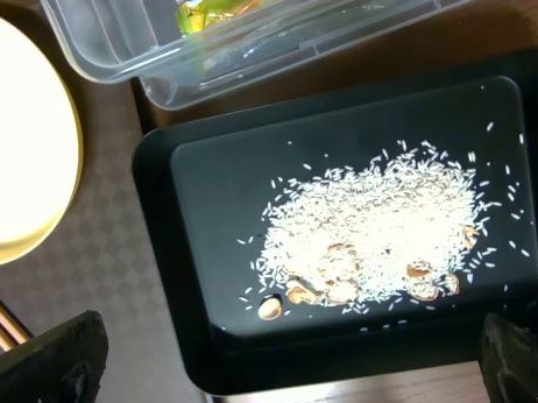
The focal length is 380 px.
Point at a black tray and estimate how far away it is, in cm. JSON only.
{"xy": [515, 91], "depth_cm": 24.9}
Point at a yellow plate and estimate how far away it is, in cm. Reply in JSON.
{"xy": [0, 132], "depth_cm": 28.0}
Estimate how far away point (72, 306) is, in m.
0.30
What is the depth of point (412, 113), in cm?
25.7
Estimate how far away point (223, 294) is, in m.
0.29
